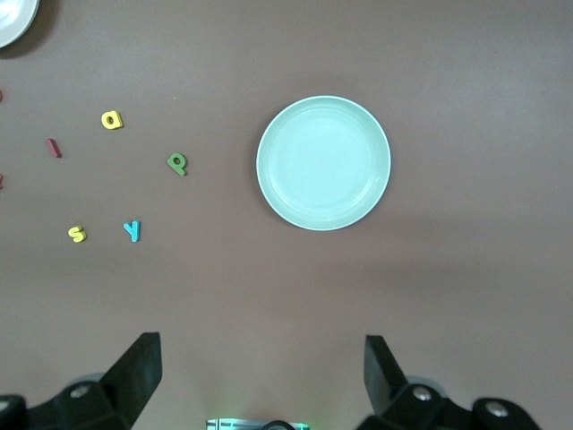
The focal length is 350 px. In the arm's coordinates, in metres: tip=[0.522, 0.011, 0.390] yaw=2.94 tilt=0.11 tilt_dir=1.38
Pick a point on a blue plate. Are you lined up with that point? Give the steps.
Blue plate: at (323, 156)
Going straight down, the gripper lands at: (278, 200)
Gap right in the image ≈ 0.069 m
Gap up in the image ≈ 0.065 m
Image right, in the arm's axes = (cos(yaw), sin(yaw)) = (cos(2.94), sin(2.94)) = (-0.980, 0.200)
Image up, in the arm's axes = (-sin(yaw), cos(yaw)) = (-0.200, -0.980)
Move = gap right × image right + gap up × image up = 0.069 × (-0.980, 0.200) + 0.065 × (-0.200, -0.980) = (-0.081, -0.050) m
Target = tip + move = (0.522, 0.011) + (-0.081, -0.050) = (0.441, -0.039) m
Length of the move = √((-0.081)² + (-0.050)²) = 0.095 m
Lined up (within 0.02 m)? 0.095 ≥ 0.02, so no
